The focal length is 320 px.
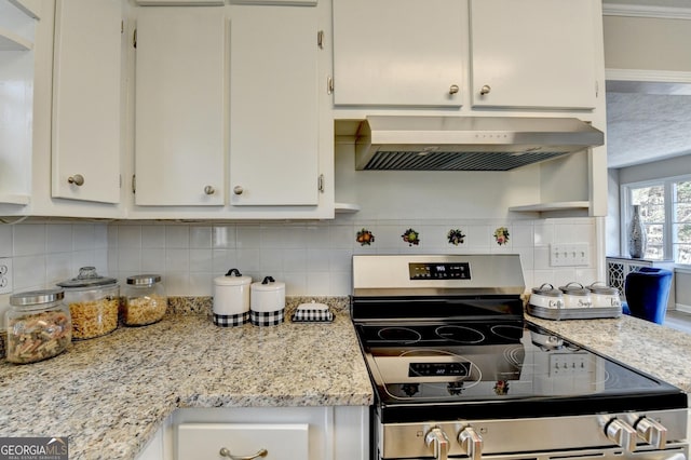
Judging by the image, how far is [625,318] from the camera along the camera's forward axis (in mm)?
1428

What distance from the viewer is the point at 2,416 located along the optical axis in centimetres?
66

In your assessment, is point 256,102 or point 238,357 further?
point 256,102

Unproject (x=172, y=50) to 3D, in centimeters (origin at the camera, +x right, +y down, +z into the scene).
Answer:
(-63, -65, 115)

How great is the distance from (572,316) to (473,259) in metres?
0.48

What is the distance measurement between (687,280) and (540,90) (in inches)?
234

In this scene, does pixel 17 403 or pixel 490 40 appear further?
pixel 490 40

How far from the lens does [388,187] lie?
1.53 metres

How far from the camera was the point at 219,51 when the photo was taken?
1.15 m

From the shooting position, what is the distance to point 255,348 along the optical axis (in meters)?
1.05

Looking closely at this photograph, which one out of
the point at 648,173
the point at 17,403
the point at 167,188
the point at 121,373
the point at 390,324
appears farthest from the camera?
the point at 648,173

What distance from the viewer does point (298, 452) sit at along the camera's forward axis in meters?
0.79

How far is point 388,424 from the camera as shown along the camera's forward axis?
738 millimetres

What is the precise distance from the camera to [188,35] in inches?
45.2

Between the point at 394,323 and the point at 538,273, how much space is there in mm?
798

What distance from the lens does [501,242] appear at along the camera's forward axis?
1.56m

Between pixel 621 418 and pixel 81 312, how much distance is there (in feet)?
5.48

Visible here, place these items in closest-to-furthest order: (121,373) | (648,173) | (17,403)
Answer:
(17,403)
(121,373)
(648,173)

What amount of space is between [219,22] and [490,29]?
102cm

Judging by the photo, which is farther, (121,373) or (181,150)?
(181,150)

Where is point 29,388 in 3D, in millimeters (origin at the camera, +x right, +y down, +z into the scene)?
(-781, 391, 779)

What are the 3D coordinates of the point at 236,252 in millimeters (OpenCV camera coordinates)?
(-512, 104, 1487)

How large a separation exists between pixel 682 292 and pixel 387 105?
6.48 metres
